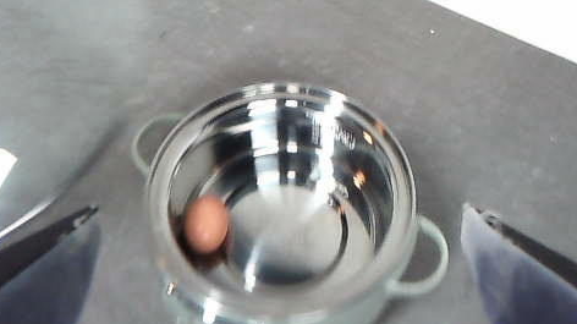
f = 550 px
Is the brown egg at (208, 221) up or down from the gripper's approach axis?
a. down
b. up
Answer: a
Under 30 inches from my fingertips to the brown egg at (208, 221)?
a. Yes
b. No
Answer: a
